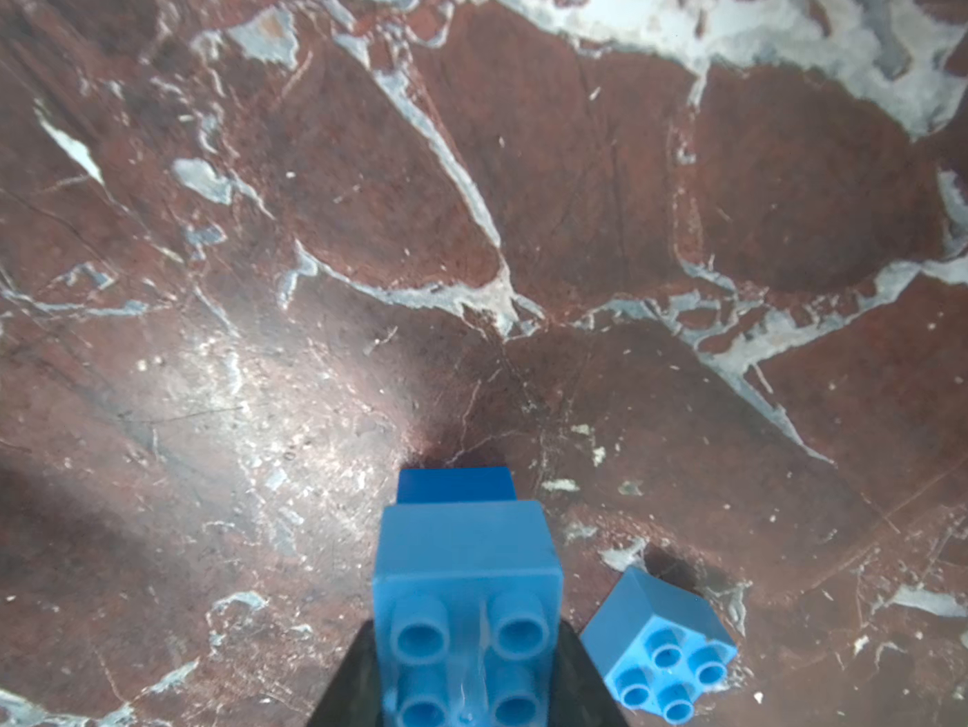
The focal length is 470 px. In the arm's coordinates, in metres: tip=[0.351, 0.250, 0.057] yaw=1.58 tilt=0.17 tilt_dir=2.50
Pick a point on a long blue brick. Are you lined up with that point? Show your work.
Long blue brick: pixel (467, 618)
Where the gripper would land: (465, 643)
Gap right in the picture ≈ -0.001 m
Gap up in the picture ≈ 0.018 m
Picture right, in the arm's axes = (cos(yaw), sin(yaw)) = (cos(1.58), sin(1.58)) = (-0.009, 1.000)
Picture up, in the arm's axes = (-sin(yaw), cos(yaw)) = (-1.000, -0.009)
Move = gap right × picture right + gap up × picture up = -0.001 × (-0.009, 1.000) + 0.018 × (-1.000, -0.009) = (-0.018, -0.001) m
Goal = tip + move = (0.351, 0.250) + (-0.018, -0.001) = (0.333, 0.249) m
Distance to move = √((-0.018)² + (-0.001)²) = 0.018 m
Lined up (within 0.02 m)? 0.018 < 0.02, so yes
